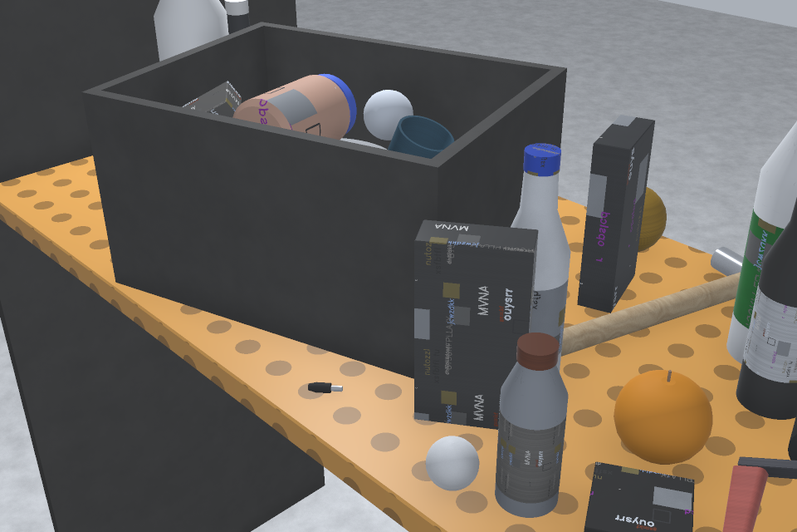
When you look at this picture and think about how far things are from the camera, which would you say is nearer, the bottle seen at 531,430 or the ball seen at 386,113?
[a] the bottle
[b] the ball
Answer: [a] the bottle
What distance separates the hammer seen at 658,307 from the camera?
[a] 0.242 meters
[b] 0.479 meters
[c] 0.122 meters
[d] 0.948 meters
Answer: [d] 0.948 meters
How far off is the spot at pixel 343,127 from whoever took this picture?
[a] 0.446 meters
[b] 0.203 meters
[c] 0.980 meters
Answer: [c] 0.980 meters
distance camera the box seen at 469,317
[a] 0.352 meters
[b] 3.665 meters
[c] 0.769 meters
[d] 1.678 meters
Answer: [c] 0.769 meters
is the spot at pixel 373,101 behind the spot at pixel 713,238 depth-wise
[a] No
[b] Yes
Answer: [a] No
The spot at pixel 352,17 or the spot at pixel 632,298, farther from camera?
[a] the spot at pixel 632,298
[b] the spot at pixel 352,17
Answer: [b] the spot at pixel 352,17
